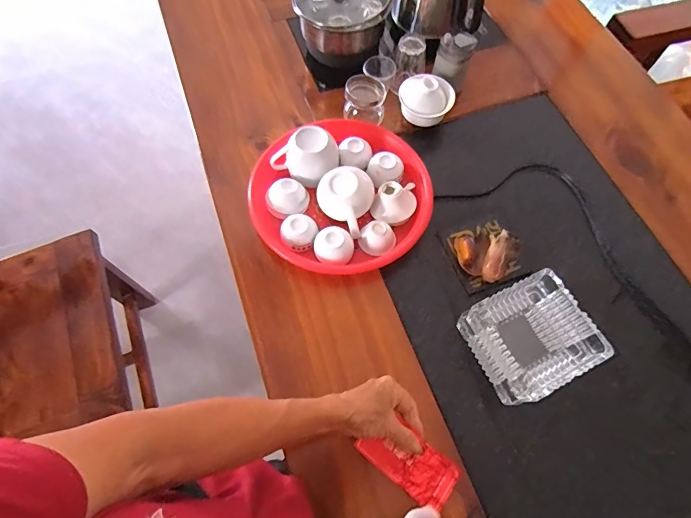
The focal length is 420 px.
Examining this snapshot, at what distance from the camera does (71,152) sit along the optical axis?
4.799 ft

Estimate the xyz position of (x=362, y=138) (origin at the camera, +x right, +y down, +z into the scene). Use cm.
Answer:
(2.7, -18.6, 64.4)

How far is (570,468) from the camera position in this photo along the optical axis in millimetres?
479

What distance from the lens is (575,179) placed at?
2.102ft

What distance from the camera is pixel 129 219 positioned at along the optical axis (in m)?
1.411

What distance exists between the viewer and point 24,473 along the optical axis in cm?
23.1

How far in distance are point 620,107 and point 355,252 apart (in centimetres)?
50.9

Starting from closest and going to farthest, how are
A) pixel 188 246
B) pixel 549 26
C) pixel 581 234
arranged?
1. pixel 581 234
2. pixel 549 26
3. pixel 188 246

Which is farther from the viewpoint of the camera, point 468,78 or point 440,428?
point 468,78

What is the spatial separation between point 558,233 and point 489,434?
31.0 cm

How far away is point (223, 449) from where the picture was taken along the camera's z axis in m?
0.347

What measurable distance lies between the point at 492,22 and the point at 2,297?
1.190 m

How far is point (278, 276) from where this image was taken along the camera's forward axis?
0.578 m

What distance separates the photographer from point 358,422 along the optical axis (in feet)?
1.367

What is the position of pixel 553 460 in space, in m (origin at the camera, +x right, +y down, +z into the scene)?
(0.240, 0.232, 0.481)

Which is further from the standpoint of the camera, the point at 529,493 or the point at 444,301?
the point at 444,301

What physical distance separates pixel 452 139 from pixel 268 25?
1.425 ft

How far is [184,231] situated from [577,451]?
1324 mm

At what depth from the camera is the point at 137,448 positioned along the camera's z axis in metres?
0.304

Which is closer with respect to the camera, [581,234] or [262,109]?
[581,234]

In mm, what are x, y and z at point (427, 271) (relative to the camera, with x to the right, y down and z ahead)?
(113, 17, 578)

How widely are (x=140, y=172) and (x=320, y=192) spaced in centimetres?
121.8

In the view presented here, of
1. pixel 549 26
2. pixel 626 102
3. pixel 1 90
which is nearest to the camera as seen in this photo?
pixel 626 102
